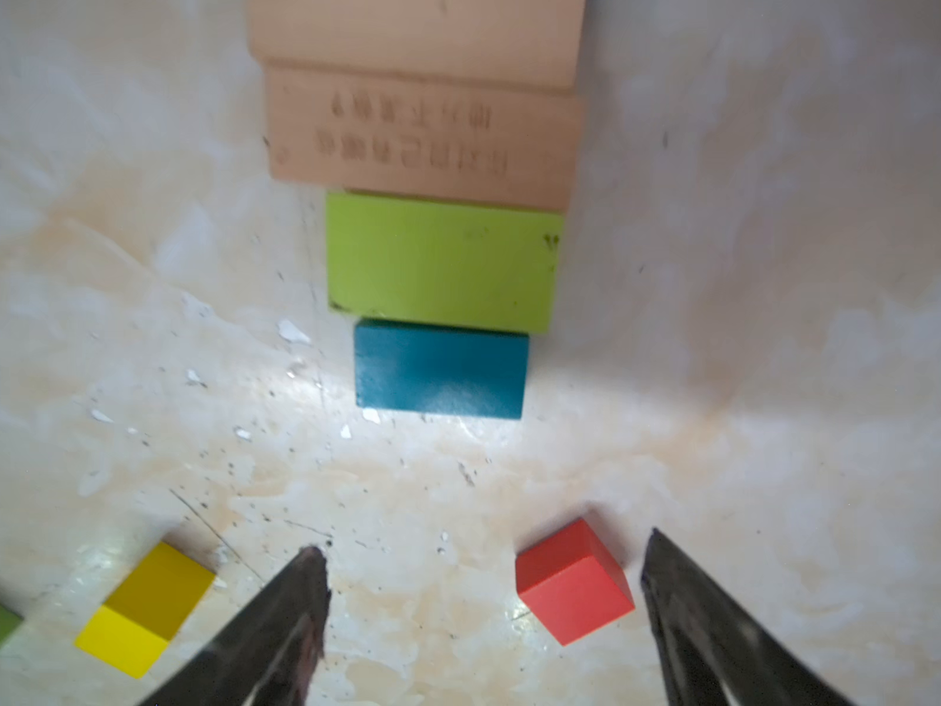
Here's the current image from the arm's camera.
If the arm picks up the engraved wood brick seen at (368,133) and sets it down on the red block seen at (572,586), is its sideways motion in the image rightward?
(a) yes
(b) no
(a) yes
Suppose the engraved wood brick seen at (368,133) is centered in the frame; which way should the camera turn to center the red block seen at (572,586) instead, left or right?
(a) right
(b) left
(a) right
